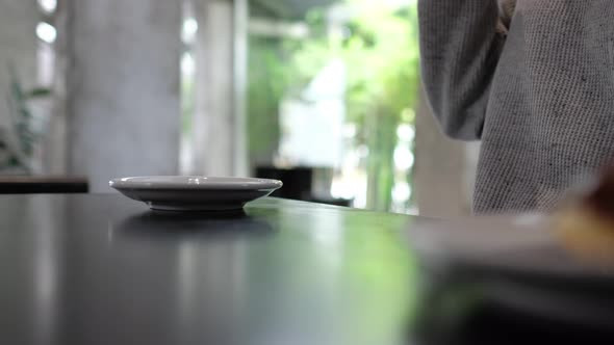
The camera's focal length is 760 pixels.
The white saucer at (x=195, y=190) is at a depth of 658 millimeters.
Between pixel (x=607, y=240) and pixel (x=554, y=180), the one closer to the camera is pixel (x=607, y=240).
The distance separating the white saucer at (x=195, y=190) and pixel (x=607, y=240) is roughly 338 millimeters.
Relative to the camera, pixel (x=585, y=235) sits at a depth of 483 millimeters.
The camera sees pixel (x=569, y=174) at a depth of 756 millimeters.
